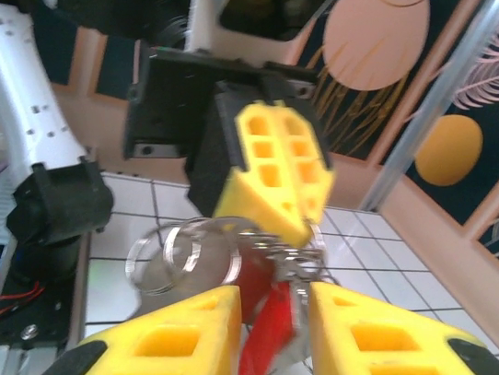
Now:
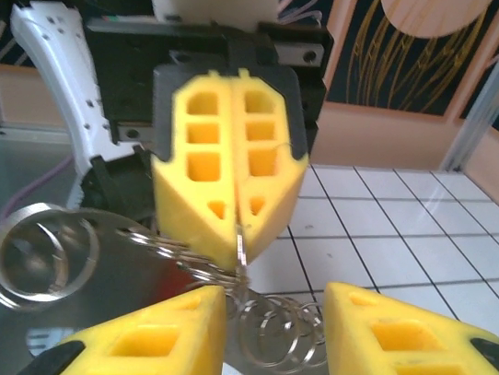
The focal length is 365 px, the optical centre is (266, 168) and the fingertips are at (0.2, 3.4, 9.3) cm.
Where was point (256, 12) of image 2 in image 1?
[271, 54]
